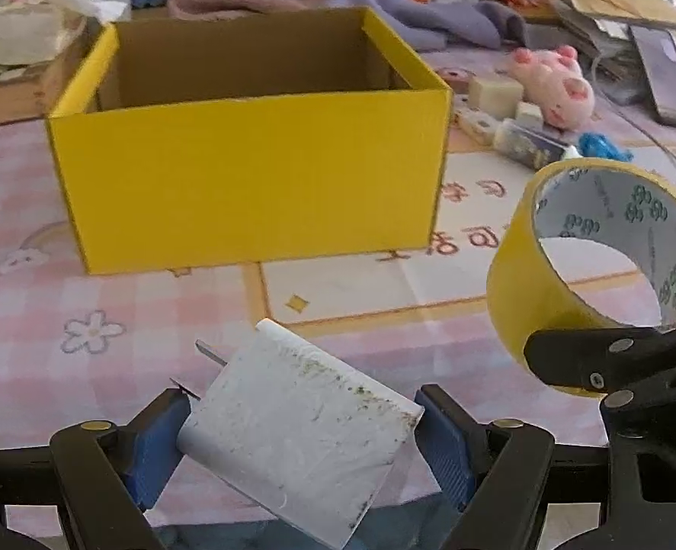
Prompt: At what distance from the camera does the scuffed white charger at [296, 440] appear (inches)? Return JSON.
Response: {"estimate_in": 5.0}

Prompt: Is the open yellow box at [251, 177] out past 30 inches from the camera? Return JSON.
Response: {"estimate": false}

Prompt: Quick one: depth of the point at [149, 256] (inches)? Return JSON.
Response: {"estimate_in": 14.0}

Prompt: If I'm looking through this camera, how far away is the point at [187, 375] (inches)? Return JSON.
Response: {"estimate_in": 12.0}

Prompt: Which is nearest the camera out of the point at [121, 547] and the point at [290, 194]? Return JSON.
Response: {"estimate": "point at [121, 547]"}

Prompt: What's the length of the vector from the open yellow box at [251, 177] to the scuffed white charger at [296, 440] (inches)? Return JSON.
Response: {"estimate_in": 9.1}

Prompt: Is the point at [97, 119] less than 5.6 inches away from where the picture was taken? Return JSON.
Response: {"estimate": false}

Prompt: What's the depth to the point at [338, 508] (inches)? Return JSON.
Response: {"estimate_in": 4.7}

